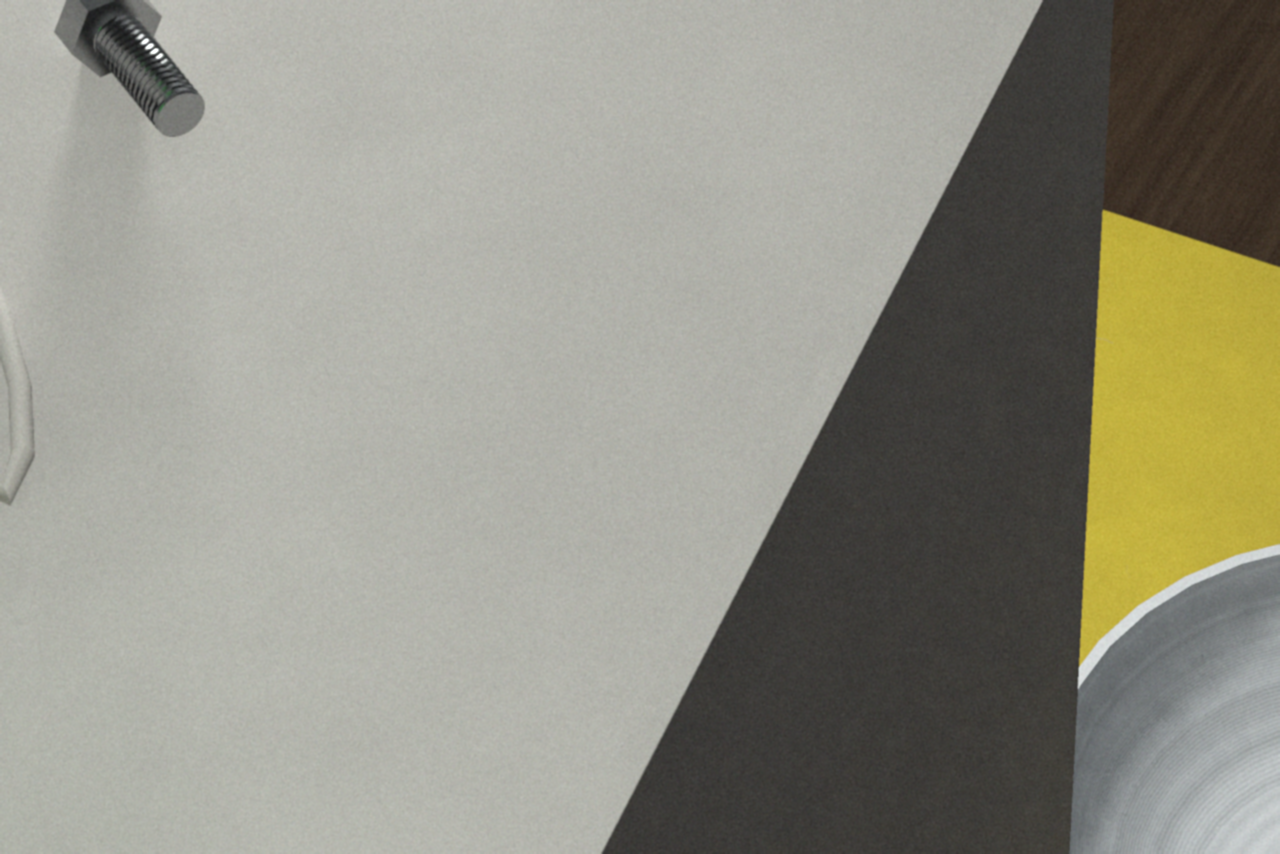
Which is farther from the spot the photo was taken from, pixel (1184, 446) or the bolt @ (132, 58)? pixel (1184, 446)
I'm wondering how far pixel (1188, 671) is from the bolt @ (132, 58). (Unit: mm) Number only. 516
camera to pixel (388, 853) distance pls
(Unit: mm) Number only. 488
